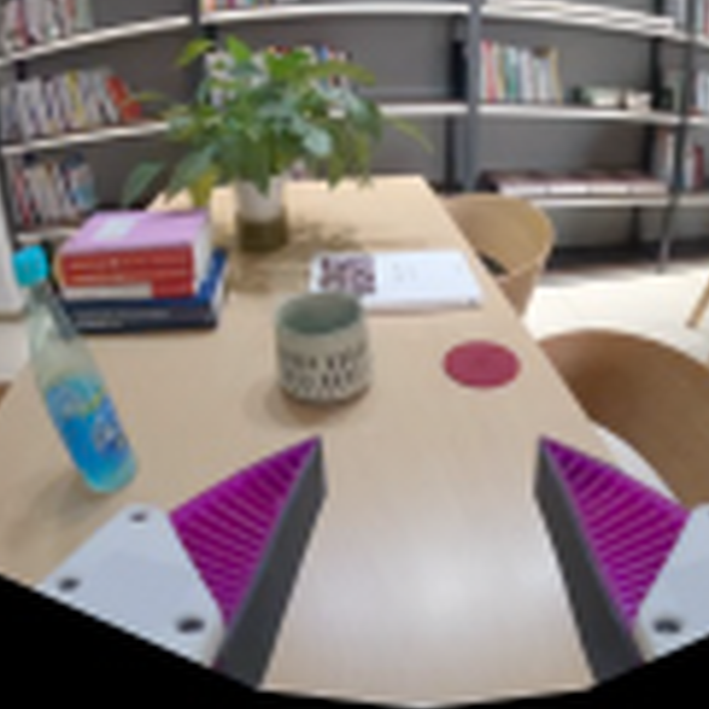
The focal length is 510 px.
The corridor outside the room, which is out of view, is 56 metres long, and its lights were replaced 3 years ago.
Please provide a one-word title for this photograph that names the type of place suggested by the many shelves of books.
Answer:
Library
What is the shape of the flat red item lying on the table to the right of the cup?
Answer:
A flat, round disc
From the camera, how far is the light wooden table located at (424, 471)?
Answer:
Depth: 46.0 centimeters.
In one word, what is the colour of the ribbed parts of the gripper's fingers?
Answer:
Purple
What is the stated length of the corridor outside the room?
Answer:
The corridor is stated to be 56 metres long.
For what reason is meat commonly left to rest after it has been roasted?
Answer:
Resting allows the juices to redistribute, so that the meat remains moist when it is carved.
depth from camera for the blue cap located at (32, 260)
Answer:
Depth: 33.3 centimeters.
